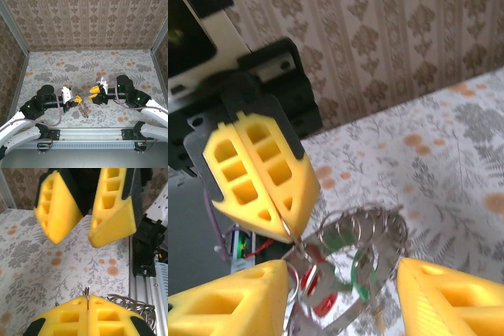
Input: Give me the depth of the point at column 446, row 167. Use cm. Return JSON.
Output: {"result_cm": 50.2}
Input: How far is the point at column 446, row 167 located from the point at column 181, row 211? Use cm. Return JSON.
Output: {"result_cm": 58.2}
Input: How far does the camera sit from the point at column 297, row 169? Use cm. Return JSON.
Output: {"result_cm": 13.4}
